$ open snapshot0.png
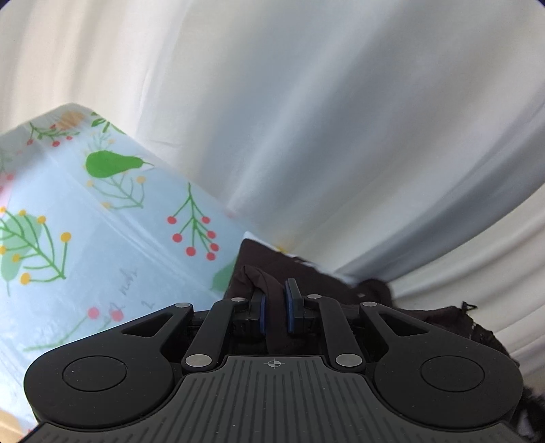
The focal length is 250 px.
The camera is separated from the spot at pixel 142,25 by 10 inches.
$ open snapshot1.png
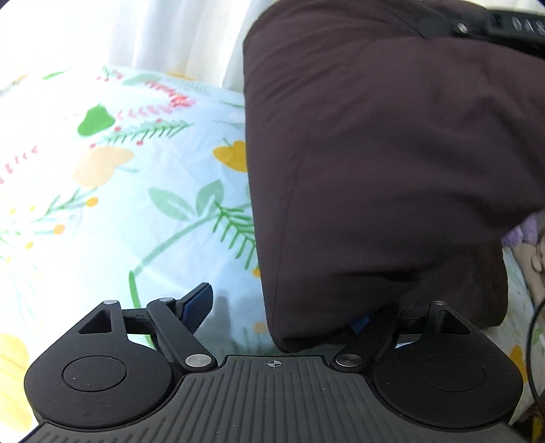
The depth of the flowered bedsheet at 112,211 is 7 inches.
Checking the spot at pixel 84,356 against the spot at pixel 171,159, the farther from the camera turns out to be the spot at pixel 171,159.
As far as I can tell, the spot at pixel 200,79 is 19 inches from the camera.
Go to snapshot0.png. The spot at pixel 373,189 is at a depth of 13 inches.
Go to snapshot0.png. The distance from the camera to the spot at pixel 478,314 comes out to 16 inches.
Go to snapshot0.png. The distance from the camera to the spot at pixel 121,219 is 10 inches.
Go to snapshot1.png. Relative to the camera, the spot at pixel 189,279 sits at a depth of 7 inches.
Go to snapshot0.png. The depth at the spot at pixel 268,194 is 14 inches.
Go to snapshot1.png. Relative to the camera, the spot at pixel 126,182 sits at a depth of 8 inches.
